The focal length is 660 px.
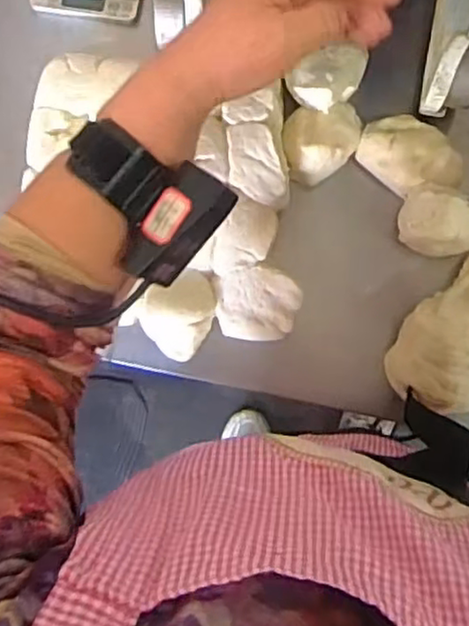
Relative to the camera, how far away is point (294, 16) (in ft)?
1.111

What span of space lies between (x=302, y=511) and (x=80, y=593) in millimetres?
105

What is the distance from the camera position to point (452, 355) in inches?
21.15

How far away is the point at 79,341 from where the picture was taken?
0.381 m

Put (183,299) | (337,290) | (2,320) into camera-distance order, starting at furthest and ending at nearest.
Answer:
1. (337,290)
2. (183,299)
3. (2,320)

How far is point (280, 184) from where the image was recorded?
55.6cm

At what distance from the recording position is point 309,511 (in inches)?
11.93

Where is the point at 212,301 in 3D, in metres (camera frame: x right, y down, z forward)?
(-0.019, -0.010, 0.572)

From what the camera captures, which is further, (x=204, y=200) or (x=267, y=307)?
(x=267, y=307)

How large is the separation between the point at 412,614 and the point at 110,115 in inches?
10.98

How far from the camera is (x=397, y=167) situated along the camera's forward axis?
57.0 centimetres

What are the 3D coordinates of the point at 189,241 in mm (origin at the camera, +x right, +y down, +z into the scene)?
(-25, -40, 363)

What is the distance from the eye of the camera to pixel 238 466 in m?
0.339

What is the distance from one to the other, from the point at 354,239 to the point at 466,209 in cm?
11.5

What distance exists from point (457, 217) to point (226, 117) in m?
0.215

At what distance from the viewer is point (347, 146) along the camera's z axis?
57.3cm

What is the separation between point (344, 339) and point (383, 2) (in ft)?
1.127

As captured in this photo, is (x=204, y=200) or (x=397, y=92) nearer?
(x=204, y=200)

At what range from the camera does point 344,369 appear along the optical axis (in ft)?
2.097

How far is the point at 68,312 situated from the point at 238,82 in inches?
6.16

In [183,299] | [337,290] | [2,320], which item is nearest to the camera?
[2,320]

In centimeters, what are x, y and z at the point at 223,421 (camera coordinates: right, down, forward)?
(-2.4, 23.0, 143.2)
